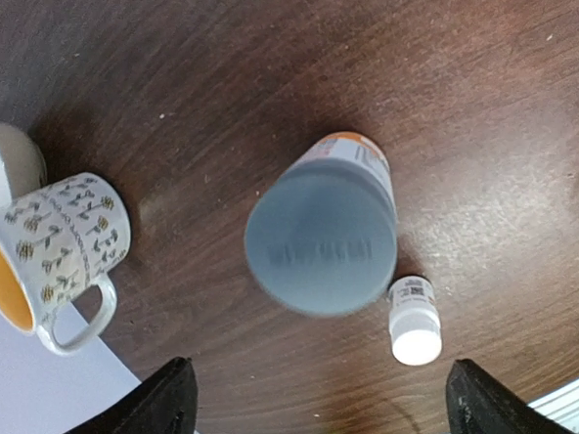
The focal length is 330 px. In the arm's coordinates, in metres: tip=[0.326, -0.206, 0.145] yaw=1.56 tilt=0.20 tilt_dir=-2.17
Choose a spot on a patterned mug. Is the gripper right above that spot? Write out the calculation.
Patterned mug: at (63, 235)
Spot straight below the gripper: (356, 229)
Offset right in the picture ≈ -0.187 m
Offset up in the picture ≈ 0.010 m
Picture right, in the arm's axes = (cos(yaw), sin(yaw)) = (cos(1.56), sin(1.56)) = (0.011, 1.000)
Picture up, in the arm's axes = (-sin(yaw), cos(yaw)) = (-1.000, 0.011)
Move = offset right × picture right + offset up × picture up = -0.187 × (0.011, 1.000) + 0.010 × (-1.000, 0.011) = (-0.012, -0.187) m
Goal = tip + move = (0.326, -0.206) + (-0.012, -0.187) = (0.314, -0.393) m
Distance to move = √((-0.012)² + (-0.187)²) = 0.187 m
Lined up (within 0.02 m)? 0.187 ≥ 0.02, so no
